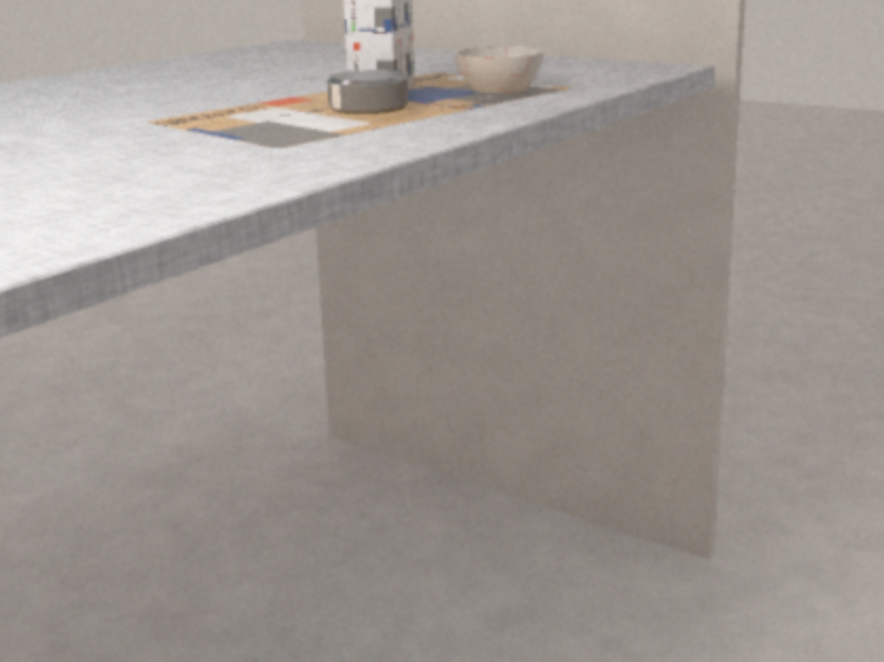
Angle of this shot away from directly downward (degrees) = 69
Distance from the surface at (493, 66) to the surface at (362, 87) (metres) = 0.171
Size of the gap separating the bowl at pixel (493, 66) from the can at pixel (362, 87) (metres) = 0.087
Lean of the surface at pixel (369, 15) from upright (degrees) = 0
